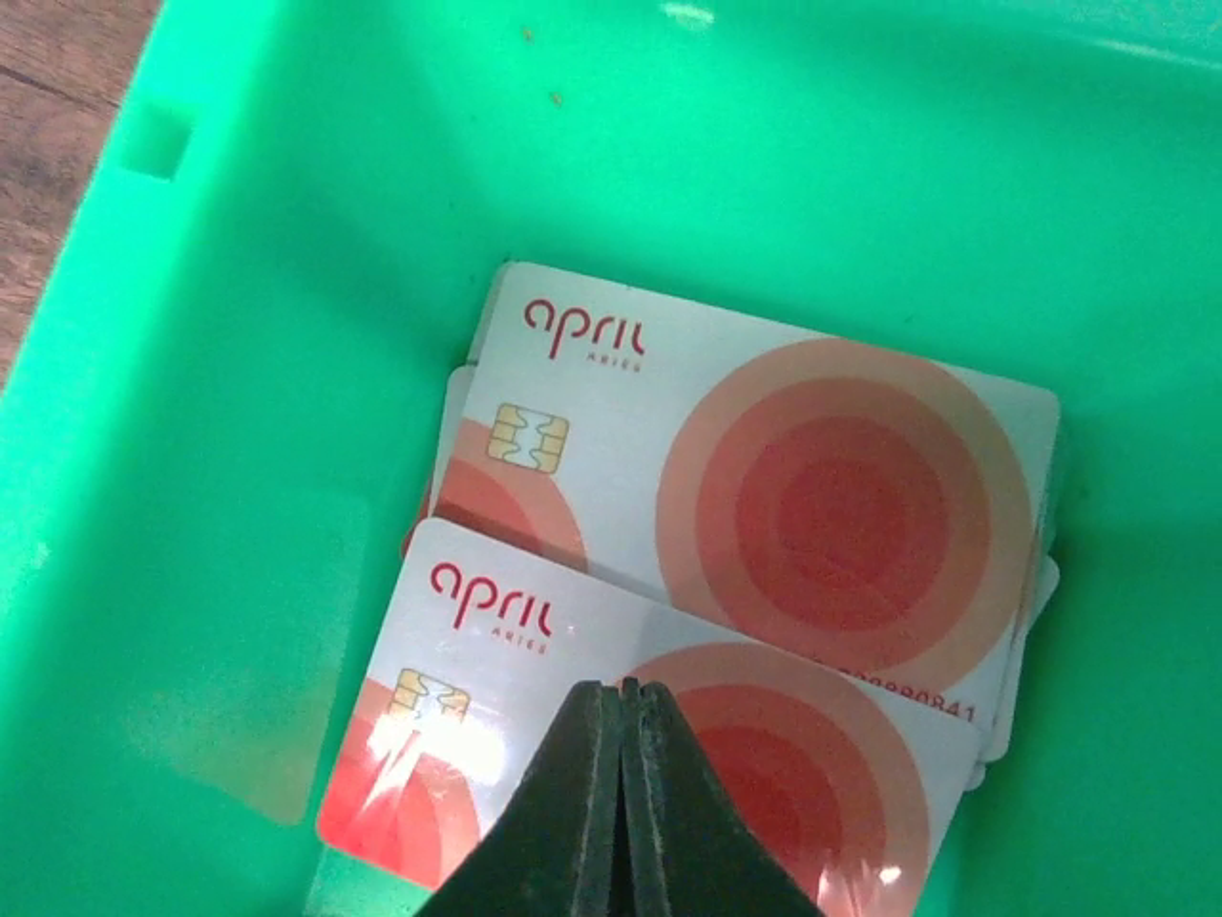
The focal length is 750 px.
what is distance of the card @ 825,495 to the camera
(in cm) about 10.8 centimetres
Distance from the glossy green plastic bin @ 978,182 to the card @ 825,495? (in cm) about 4.8 centimetres
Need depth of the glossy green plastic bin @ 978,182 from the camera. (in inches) about 2.9 inches
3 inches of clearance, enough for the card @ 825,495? yes
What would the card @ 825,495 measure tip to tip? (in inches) about 3.3 inches
